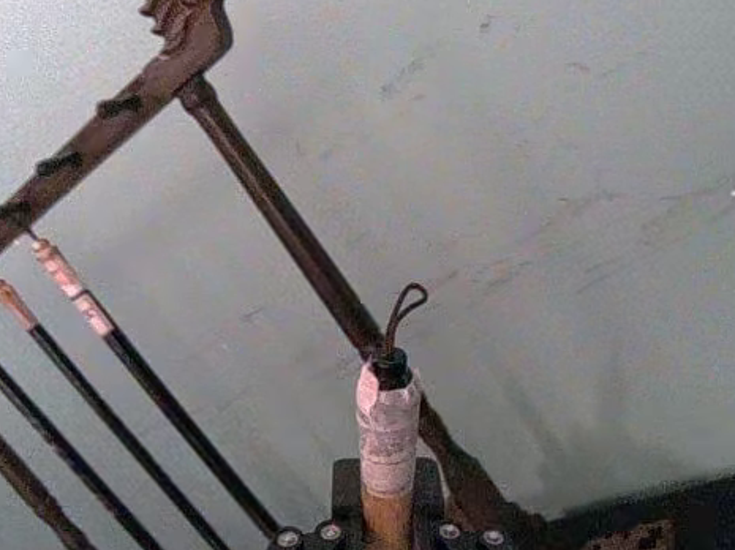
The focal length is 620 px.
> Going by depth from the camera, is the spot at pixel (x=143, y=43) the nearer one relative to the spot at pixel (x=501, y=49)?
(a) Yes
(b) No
b
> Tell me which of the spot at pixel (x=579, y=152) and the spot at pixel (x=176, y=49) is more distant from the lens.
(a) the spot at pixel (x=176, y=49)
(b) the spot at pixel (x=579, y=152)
b
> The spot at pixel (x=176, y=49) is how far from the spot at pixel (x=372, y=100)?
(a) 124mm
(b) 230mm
a
